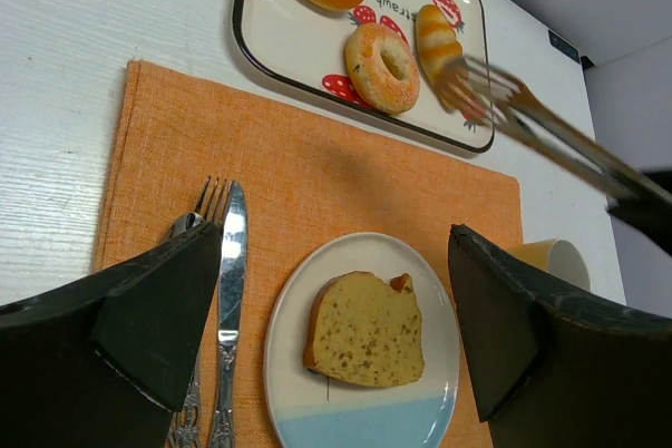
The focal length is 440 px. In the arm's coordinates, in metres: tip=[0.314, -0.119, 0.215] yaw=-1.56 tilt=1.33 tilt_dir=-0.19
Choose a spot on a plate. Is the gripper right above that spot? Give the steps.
Plate: at (368, 415)
Where the gripper would land: (165, 290)
Gap right in the picture ≈ 0.173 m
Gap up in the picture ≈ -0.086 m
Picture right, in the arm's axes = (cos(yaw), sin(yaw)) = (cos(-1.56), sin(-1.56)) = (0.011, -1.000)
Picture up, in the arm's axes = (-sin(yaw), cos(yaw)) = (1.000, 0.011)
Move = gap right × picture right + gap up × picture up = 0.173 × (0.011, -1.000) + (-0.086) × (1.000, 0.011) = (-0.084, -0.174) m
Goal = tip + move = (0.314, -0.119) + (-0.084, -0.174) = (0.230, -0.293) m
Length of the move = √((-0.084)² + (-0.174)²) = 0.193 m
Lined up (within 0.02 m)? 0.193 ≥ 0.02, so no
